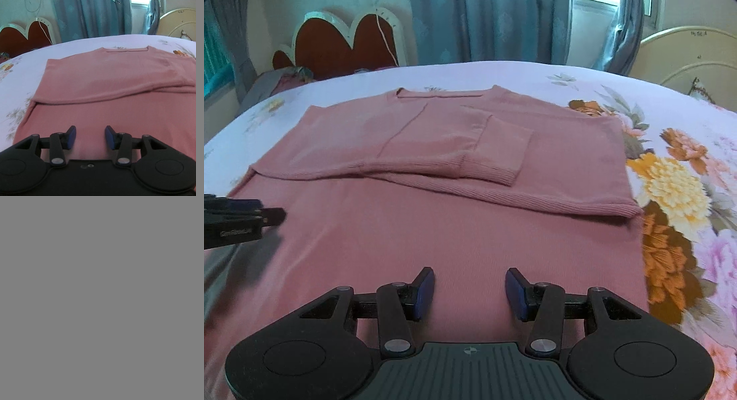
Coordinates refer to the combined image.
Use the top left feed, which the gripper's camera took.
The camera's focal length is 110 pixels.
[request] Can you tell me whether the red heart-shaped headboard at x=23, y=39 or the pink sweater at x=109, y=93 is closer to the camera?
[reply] pink sweater
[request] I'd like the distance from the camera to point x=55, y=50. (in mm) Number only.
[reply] 442
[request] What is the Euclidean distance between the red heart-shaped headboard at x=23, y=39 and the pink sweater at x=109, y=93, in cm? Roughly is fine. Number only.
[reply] 163
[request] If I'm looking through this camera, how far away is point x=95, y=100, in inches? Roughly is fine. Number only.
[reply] 8
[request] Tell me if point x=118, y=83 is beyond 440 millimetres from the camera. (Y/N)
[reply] N
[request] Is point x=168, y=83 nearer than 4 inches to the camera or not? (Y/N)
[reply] N
